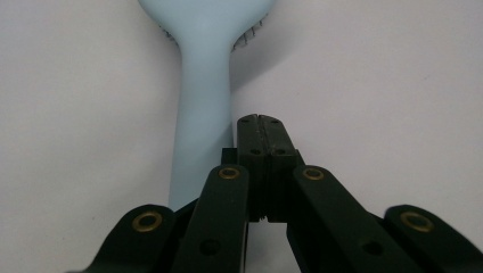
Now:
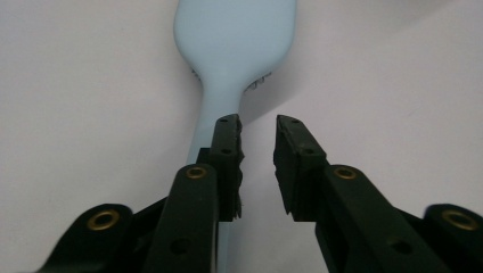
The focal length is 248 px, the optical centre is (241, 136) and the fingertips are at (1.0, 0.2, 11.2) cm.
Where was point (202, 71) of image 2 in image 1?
[178, 34]
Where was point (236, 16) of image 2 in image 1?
out of view
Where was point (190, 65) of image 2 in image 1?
[163, 27]
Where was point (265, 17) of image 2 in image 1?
out of view
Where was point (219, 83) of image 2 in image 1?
[200, 48]
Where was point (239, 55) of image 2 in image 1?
[220, 5]
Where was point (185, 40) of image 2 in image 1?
out of view
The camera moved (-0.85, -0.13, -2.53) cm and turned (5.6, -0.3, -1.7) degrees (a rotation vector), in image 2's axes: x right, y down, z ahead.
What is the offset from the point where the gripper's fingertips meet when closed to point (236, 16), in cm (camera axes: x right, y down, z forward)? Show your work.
In image 1: out of view, so can't triangulate
Depth by eye ≈ 14.0 cm
Right of the camera = (x - centre x) * depth / focal length = (236 - 241) * 14.0 / 248 = -0.3 cm
Down from the camera = (y - centre y) * depth / focal length = (16 - 136) * 14.0 / 248 = -6.8 cm
From the fingertips = (right, down, depth) - fingertips = (-0.3, -6.8, 14.0) - (1.0, 0.2, 11.2) = (-1.3, -7.0, 2.8) cm
Would the fingertips close on that exact spot? no
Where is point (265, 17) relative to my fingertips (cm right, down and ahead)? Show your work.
In image 1: out of view, so can't triangulate
Depth by eye ≈ 14.3 cm
Right of the camera = (x - centre x) * depth / focal length = (265 - 241) * 14.3 / 248 = 1.4 cm
Down from the camera = (y - centre y) * depth / focal length = (17 - 136) * 14.3 / 248 = -6.9 cm
From the fingertips = (right, down, depth) - fingertips = (1.4, -6.9, 14.3) - (1.0, 0.2, 11.2) = (0.4, -7.1, 3.1) cm
Would the fingertips close on that exact spot? no
